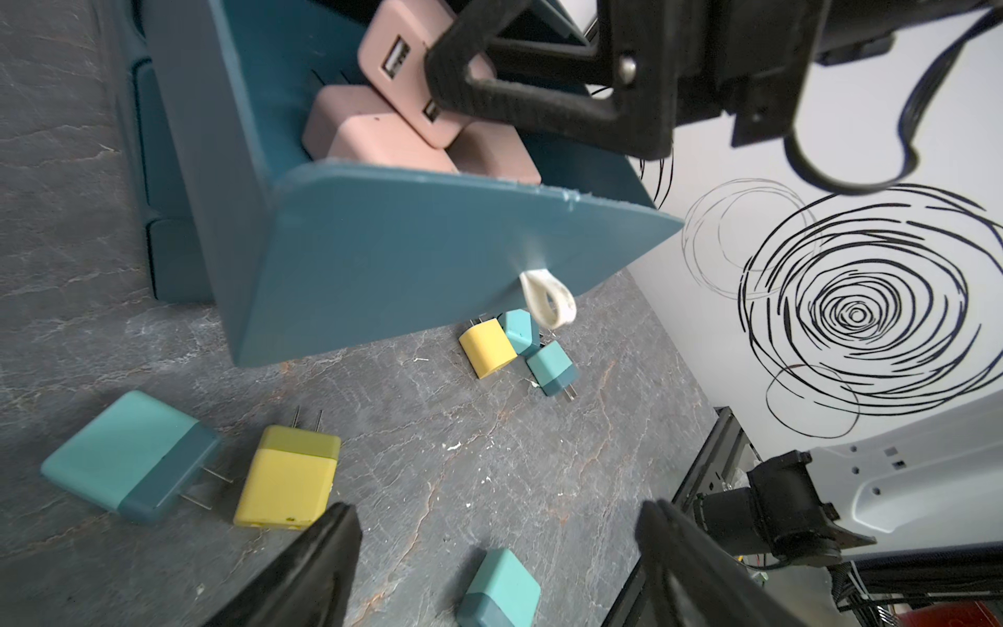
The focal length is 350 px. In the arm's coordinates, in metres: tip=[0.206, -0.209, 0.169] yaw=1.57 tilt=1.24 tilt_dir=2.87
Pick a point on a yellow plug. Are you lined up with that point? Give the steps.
Yellow plug: pixel (287, 477)
Where the gripper would land if lowered straight down: (321, 569)
Gap right in the picture ≈ -0.035 m
Gap up in the picture ≈ 0.034 m
Picture right, in the arm's axes = (cos(yaw), sin(yaw)) = (cos(1.57), sin(1.57)) = (0.001, 1.000)
Picture up, in the arm's axes = (-sin(yaw), cos(yaw)) = (-1.000, 0.001)
Move = gap right · picture right + gap up · picture up = -0.035 · (0.001, 1.000) + 0.034 · (-1.000, 0.001) = (-0.034, -0.035) m
Target = tip + move = (0.206, -0.209) + (-0.034, -0.035) = (0.172, -0.244) m
Length of the move = √((-0.034)² + (-0.035)²) = 0.049 m
Lined up (within 0.02 m)? 0.049 ≥ 0.02, so no
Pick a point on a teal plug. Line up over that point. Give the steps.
Teal plug: pixel (130, 456)
Where the gripper would land if lowered straight down: (321, 569)
Gap right in the picture ≈ -0.099 m
Gap up in the picture ≈ 0.032 m
Picture right, in the arm's axes = (cos(yaw), sin(yaw)) = (cos(1.57), sin(1.57)) = (0.001, 1.000)
Picture up, in the arm's axes = (-sin(yaw), cos(yaw)) = (-1.000, 0.001)
Move = gap right · picture right + gap up · picture up = -0.099 · (0.001, 1.000) + 0.032 · (-1.000, 0.001) = (-0.032, -0.099) m
Target = tip + move = (0.206, -0.209) + (-0.032, -0.099) = (0.174, -0.308) m
Length of the move = √((-0.032)² + (-0.099)²) = 0.104 m
Lined up to begin with (within 0.02 m)? 0.104 ≥ 0.02, so no
